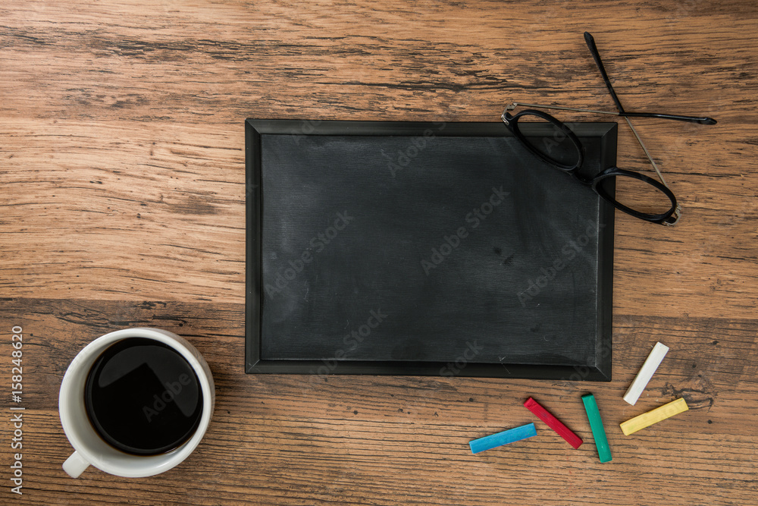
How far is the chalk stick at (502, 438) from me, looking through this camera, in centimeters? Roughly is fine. 35 centimeters
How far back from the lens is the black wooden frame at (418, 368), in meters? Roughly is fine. 0.35 meters
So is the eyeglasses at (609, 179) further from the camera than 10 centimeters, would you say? yes
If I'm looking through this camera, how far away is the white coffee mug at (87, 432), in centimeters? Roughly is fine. 32 centimeters
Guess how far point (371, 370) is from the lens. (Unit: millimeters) 345 millimeters
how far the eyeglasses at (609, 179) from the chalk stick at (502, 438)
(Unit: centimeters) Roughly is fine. 20 centimeters
